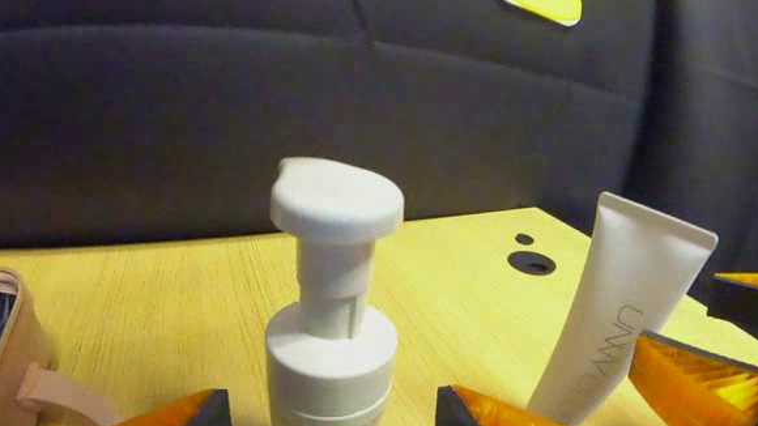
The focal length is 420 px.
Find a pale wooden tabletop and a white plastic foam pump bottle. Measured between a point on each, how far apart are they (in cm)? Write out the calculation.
Pale wooden tabletop: at (177, 302), depth: about 34.4 cm
White plastic foam pump bottle: at (329, 341), depth: about 12.2 cm
Difference in the image plane: about 15.0 cm
Depth difference = 34.4 - 12.2 = 22.2 cm
Total distance = sqrt(difference in the image plane^2 + depth difference^2) = sqrt(15.0^2 + 22.2^2) = 26.8 cm
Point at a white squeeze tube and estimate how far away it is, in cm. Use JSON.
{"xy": [621, 315], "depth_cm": 16.0}
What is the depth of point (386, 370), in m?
0.123
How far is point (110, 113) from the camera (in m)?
0.315
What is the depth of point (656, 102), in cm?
57.4
